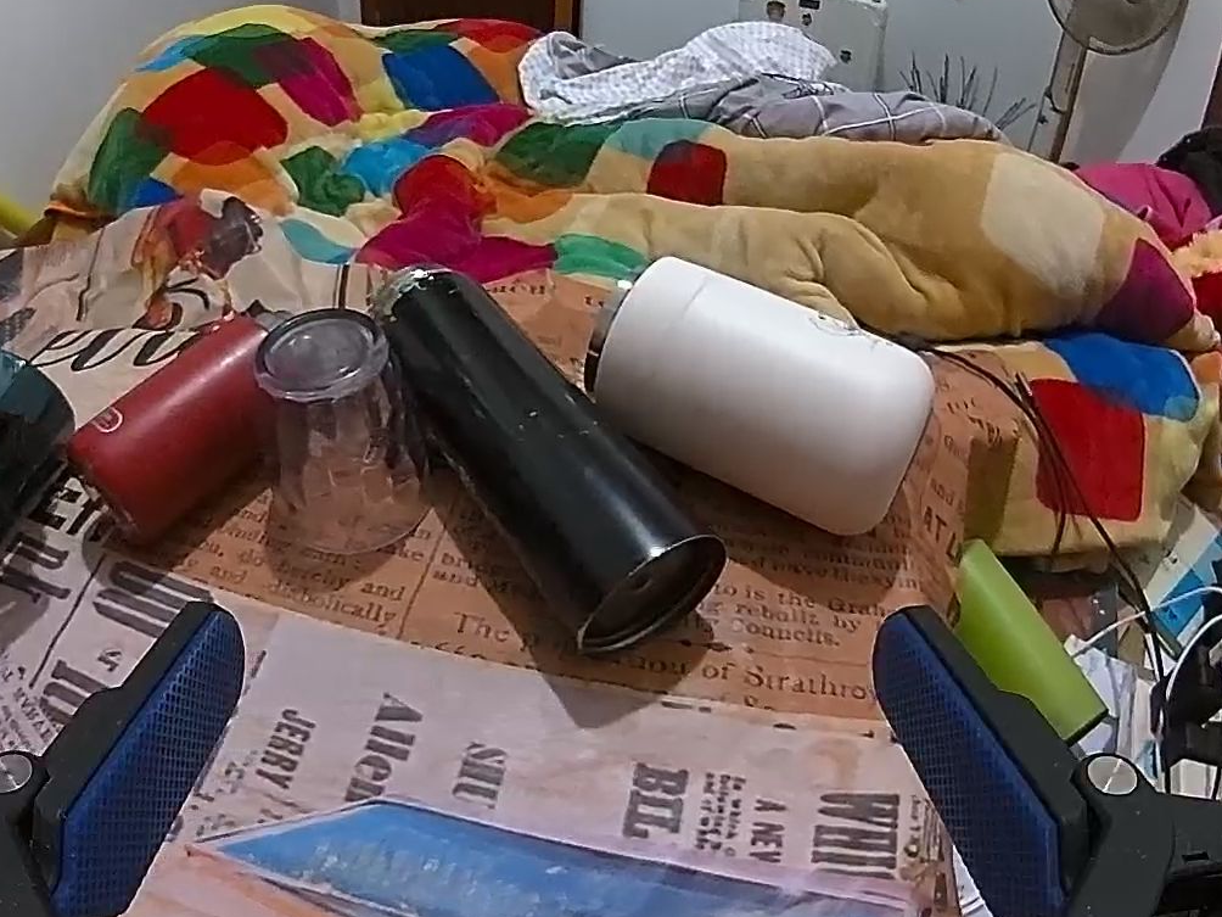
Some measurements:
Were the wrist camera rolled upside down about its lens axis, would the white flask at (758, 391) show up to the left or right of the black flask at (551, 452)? left
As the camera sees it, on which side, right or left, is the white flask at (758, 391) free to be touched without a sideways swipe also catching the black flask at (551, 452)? right
